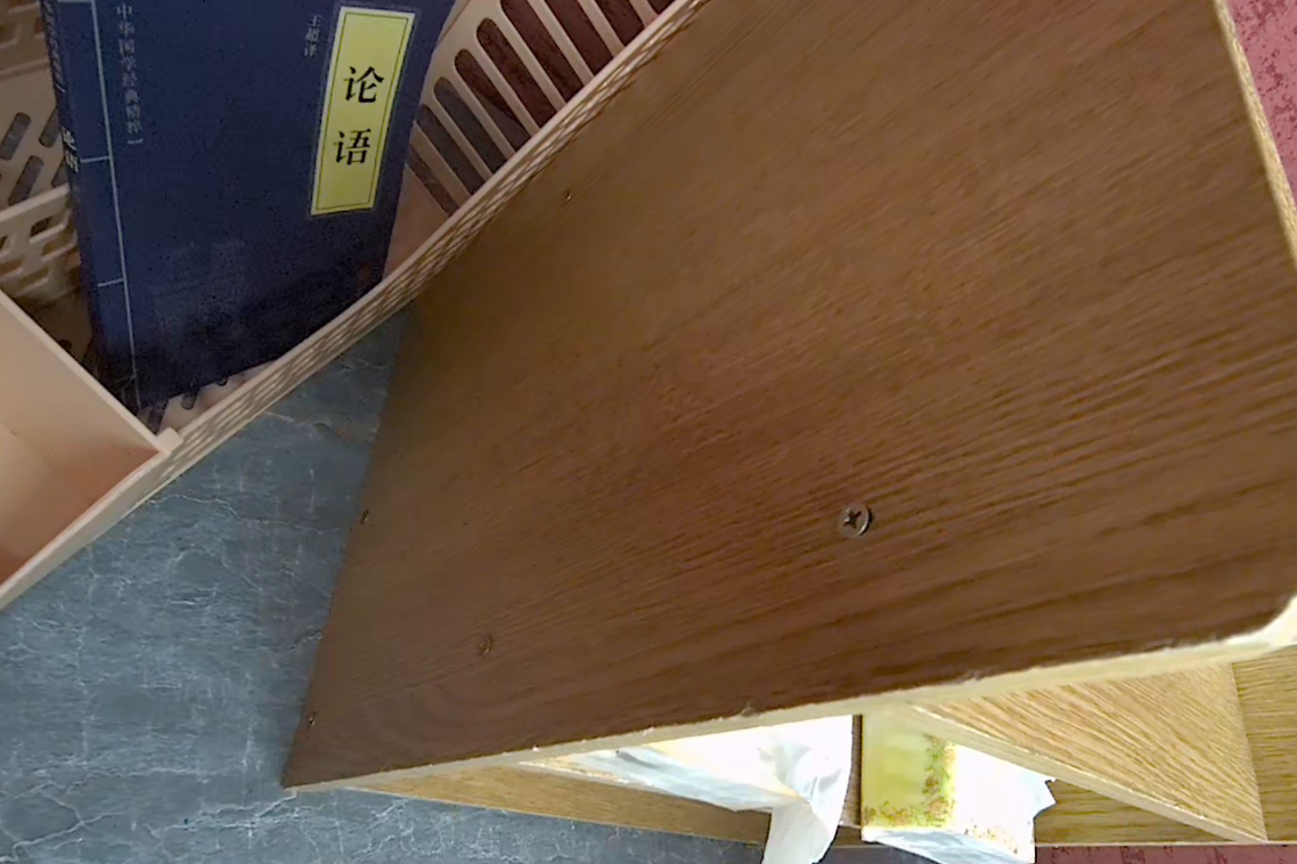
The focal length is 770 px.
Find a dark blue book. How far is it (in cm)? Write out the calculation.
Location: (228, 152)
Edge pixels: (68, 166), (416, 112)
Apparent span = √((416 − 68)² + (166 − 112)²) = 352 px
True span ≈ 12.9 cm
Depth = focal length × true span ÷ apparent span = 770 × 12.9 ÷ 352 = 28.2 cm
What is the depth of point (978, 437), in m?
0.149
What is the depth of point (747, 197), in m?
0.234
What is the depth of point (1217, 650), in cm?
11.3
